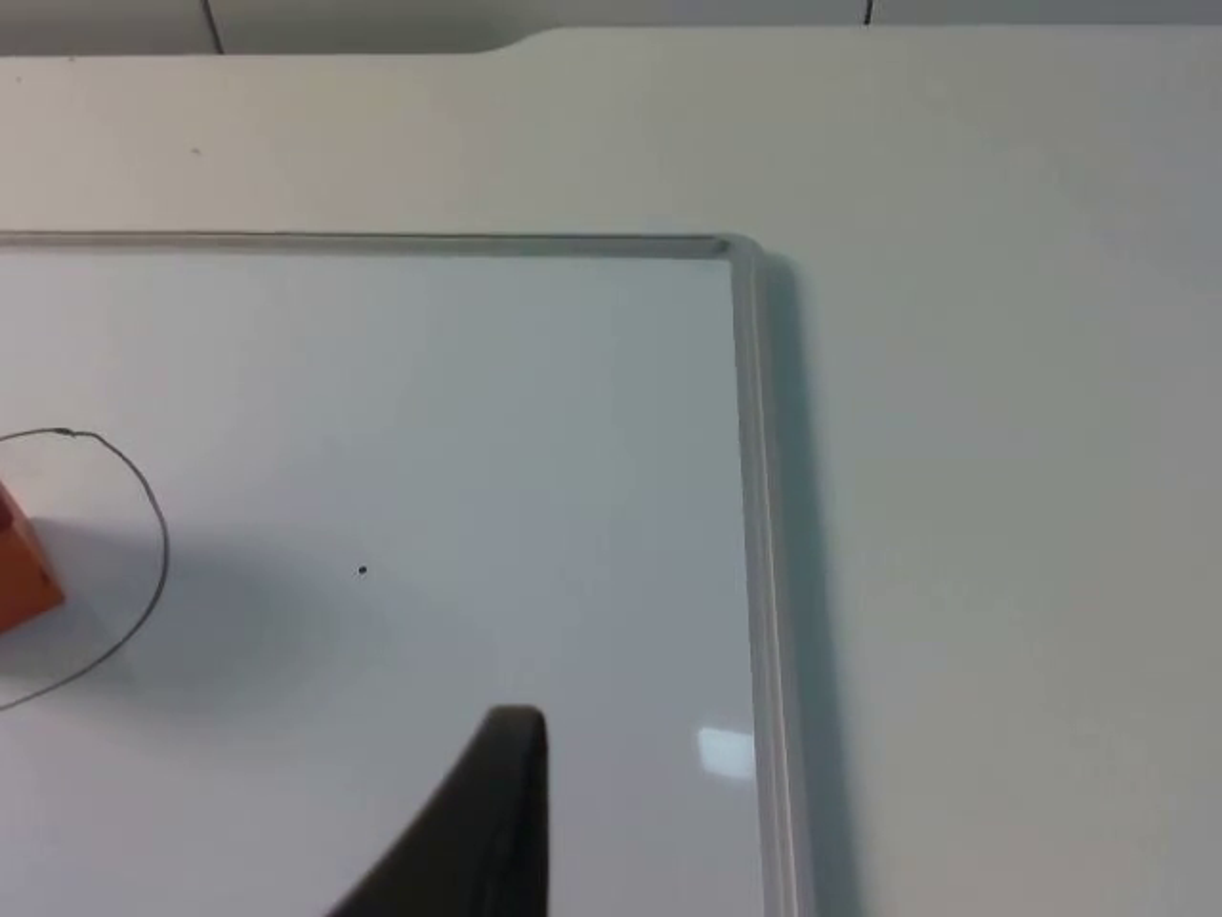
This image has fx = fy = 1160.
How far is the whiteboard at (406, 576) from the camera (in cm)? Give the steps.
True size: about 27.8 cm
Edges: (63, 576), (781, 576)
Size in the image = 781 - 63 = 718 px
Depth = focal length * true size / size in the image = 1160 * 27.8 / 718 = 44.9 cm
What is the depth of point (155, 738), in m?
0.41
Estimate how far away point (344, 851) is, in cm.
38.0
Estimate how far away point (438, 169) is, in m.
0.63
